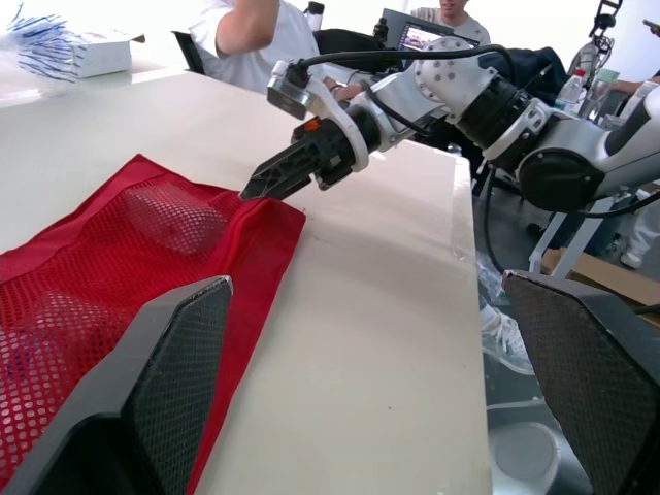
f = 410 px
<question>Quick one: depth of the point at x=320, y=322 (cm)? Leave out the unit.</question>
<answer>29.6</answer>
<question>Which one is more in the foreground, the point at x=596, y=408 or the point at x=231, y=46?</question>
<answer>point at x=596, y=408</answer>
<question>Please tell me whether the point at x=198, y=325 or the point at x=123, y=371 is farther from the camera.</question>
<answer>point at x=198, y=325</answer>
